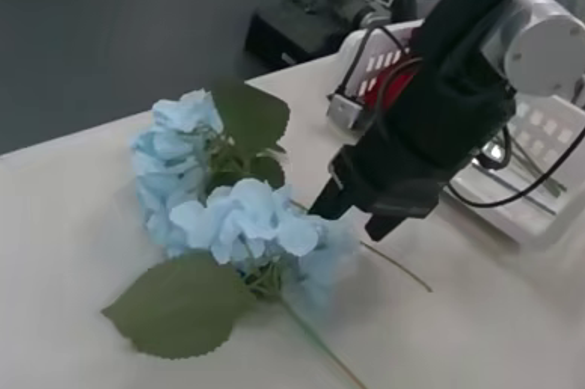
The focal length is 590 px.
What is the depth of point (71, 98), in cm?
197.2
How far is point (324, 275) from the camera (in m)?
0.519
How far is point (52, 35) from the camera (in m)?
2.254
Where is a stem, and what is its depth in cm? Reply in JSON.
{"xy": [314, 336], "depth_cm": 50.0}
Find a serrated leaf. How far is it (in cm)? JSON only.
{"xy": [186, 306], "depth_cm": 44.6}
